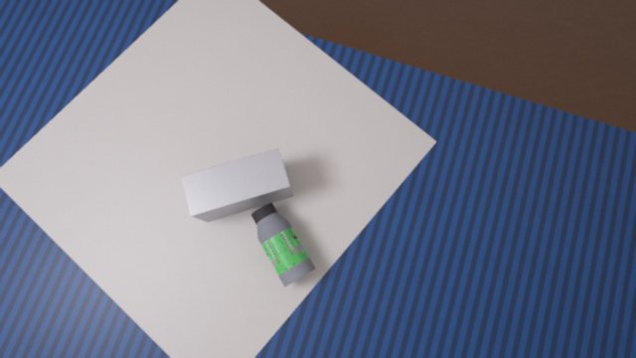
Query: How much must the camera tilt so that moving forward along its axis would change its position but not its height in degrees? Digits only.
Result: 78
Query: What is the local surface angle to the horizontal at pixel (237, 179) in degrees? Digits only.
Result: 0
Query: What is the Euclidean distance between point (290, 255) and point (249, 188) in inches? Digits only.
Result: 4
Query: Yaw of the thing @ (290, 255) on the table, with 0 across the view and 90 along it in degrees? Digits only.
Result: 60
